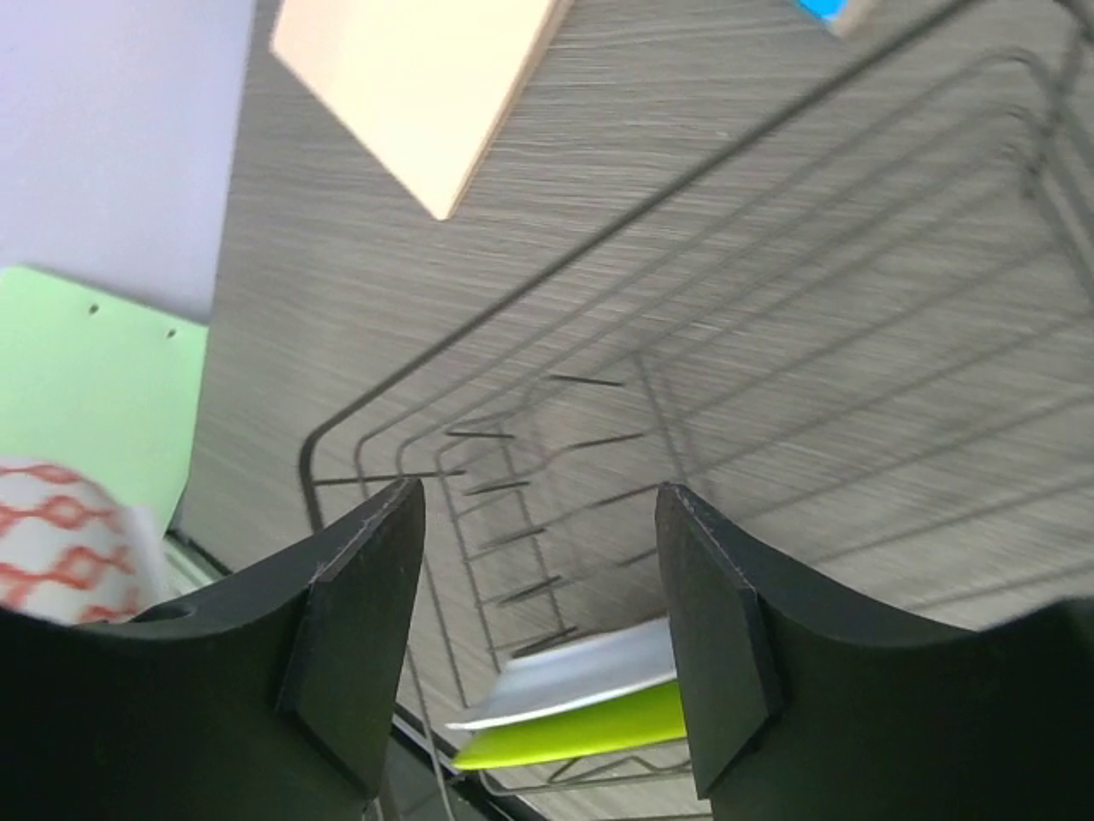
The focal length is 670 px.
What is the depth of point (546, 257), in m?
0.434
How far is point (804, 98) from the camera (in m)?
0.337
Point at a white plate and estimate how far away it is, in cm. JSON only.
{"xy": [599, 667], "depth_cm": 27.2}
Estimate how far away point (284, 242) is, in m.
0.607
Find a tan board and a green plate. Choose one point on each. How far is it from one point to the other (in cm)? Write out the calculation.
Tan board: at (423, 77), depth ≈ 49.1 cm
Green plate: at (646, 717), depth ≈ 24.5 cm
Difference in the image plane ≈ 38.1 cm
Depth difference = 49.1 - 24.5 = 24.6 cm
Straight-line distance = sqrt(difference in the image plane^2 + depth difference^2) = sqrt(38.1^2 + 24.6^2) = 45.4 cm
